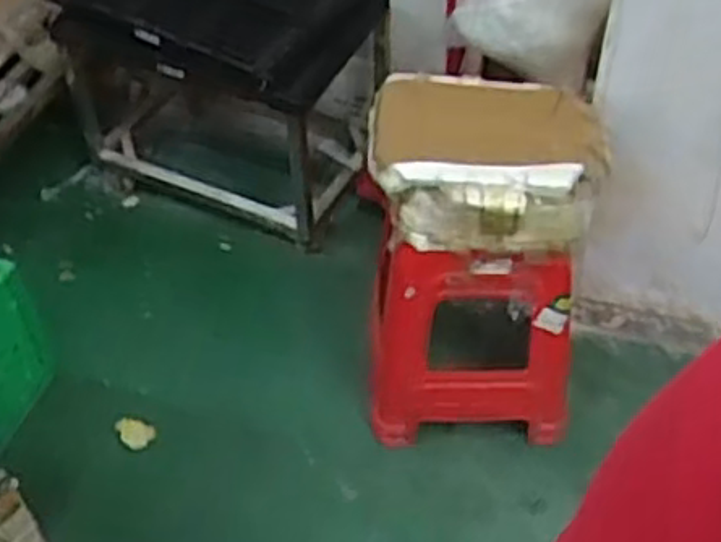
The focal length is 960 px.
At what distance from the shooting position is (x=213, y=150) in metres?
1.935

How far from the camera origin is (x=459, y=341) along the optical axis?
1576 millimetres

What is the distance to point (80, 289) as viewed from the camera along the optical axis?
1.941 metres

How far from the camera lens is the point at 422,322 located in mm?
1546

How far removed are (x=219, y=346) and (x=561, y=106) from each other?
0.821 metres

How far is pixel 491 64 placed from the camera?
163.3 centimetres

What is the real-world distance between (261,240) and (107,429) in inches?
18.10

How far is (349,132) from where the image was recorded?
191.5 centimetres

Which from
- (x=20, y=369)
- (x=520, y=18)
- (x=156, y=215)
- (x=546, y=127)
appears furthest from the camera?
(x=156, y=215)

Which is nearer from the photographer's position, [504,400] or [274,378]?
[504,400]

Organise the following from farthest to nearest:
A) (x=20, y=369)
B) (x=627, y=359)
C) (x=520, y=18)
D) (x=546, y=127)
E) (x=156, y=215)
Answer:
(x=156, y=215) > (x=627, y=359) > (x=520, y=18) > (x=546, y=127) > (x=20, y=369)

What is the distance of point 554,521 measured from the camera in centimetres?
169.2

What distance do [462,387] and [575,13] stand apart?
2.163 feet

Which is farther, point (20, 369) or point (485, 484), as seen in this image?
point (485, 484)

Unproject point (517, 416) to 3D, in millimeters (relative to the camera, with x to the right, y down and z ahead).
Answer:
(279, 257, 1691)

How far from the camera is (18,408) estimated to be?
1.220 metres

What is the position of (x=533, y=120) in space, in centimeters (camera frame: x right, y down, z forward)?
(25.7, -22.2, 141.1)

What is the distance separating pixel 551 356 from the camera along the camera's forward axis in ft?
5.294

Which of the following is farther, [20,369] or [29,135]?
[29,135]

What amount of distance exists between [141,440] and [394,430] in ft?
1.512

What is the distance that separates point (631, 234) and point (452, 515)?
0.586 metres

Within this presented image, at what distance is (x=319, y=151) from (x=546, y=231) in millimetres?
681

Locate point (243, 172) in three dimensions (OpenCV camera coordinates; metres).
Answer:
(-0.235, -0.198, 1.948)
